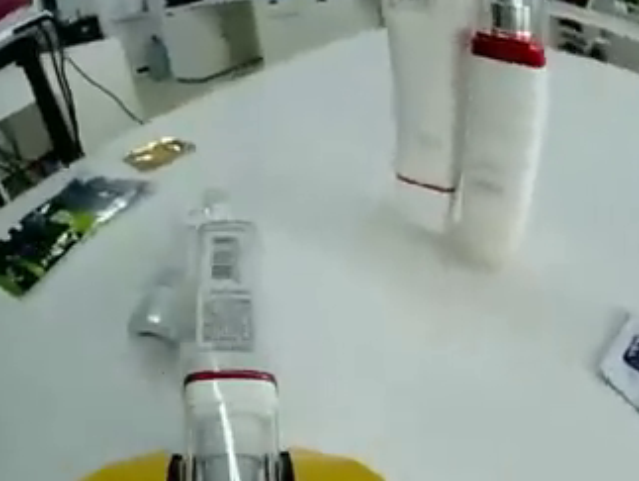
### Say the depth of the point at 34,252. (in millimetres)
279 millimetres

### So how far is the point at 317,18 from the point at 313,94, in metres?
2.351 metres

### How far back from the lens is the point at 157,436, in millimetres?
159 millimetres

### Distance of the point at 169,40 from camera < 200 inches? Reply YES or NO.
YES

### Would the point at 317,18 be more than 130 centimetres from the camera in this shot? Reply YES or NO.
YES

